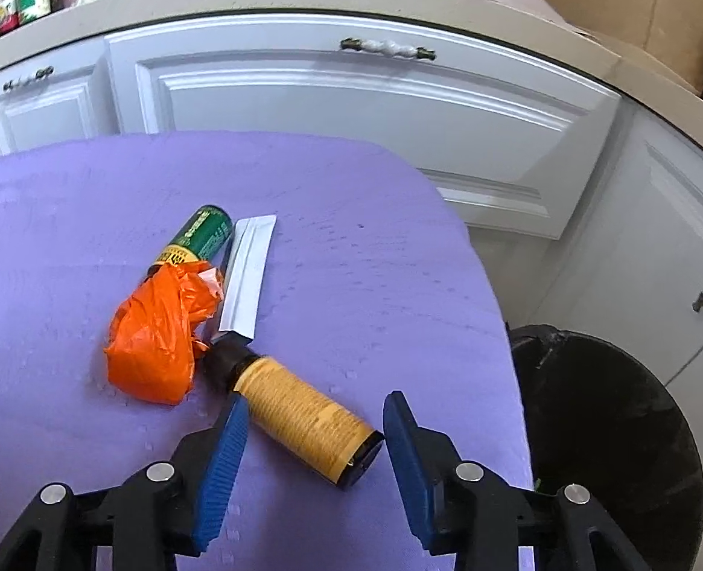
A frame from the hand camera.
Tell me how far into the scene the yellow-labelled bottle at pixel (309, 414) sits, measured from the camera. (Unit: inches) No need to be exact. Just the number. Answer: 4
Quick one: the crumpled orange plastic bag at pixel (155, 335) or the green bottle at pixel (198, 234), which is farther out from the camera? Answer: green bottle
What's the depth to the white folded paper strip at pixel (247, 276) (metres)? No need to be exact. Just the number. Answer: 0.17
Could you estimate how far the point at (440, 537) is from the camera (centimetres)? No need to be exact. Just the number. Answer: 6
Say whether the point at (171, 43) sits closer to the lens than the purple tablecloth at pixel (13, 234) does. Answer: no
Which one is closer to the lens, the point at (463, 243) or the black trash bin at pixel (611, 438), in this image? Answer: point at (463, 243)
